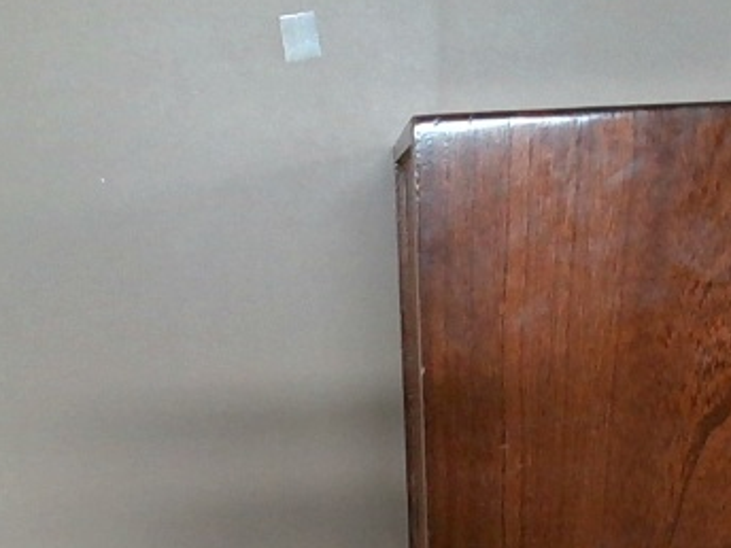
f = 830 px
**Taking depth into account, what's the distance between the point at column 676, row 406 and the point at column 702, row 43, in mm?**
298 mm

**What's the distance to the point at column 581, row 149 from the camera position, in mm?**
369 mm

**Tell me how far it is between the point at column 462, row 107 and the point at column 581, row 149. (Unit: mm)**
214 mm

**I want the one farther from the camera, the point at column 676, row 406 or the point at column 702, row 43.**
The point at column 702, row 43

